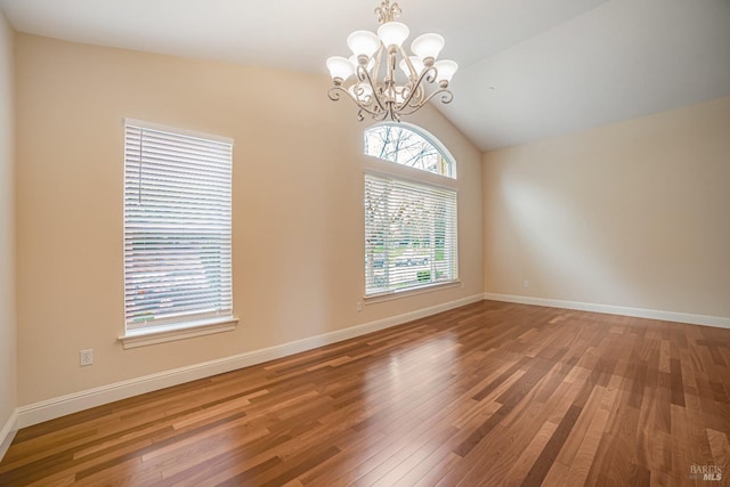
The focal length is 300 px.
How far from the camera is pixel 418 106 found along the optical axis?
2.40 metres

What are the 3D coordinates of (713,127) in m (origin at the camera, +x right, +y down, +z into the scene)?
(4.74, -1.58, 4.05)

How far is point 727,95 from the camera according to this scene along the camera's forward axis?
3943 millimetres

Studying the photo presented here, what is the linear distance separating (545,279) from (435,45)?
4.93 m

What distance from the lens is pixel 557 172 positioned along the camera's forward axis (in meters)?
5.31

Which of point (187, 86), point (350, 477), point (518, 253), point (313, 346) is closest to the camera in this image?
point (350, 477)

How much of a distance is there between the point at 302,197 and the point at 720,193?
5.52m

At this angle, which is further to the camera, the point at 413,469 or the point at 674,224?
the point at 674,224

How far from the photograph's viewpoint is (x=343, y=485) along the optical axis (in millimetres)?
1446

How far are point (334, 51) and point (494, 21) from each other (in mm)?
1643

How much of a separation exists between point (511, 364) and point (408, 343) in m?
1.09

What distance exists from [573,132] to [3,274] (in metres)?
6.98

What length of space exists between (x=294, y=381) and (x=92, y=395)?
1443mm

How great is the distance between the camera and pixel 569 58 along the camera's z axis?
3668 millimetres

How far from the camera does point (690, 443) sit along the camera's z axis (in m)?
1.71

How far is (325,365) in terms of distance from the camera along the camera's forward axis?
113 inches

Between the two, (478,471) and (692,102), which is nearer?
(478,471)

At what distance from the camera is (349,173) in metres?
3.71

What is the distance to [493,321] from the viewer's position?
446 cm

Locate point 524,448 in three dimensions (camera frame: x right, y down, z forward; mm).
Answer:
(904, 1167, 1689)

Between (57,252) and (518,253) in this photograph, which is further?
(518,253)

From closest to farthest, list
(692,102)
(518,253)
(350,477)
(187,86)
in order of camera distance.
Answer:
(350,477)
(187,86)
(692,102)
(518,253)

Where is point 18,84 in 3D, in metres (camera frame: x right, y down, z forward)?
(-2.28, -1.04, 1.96)
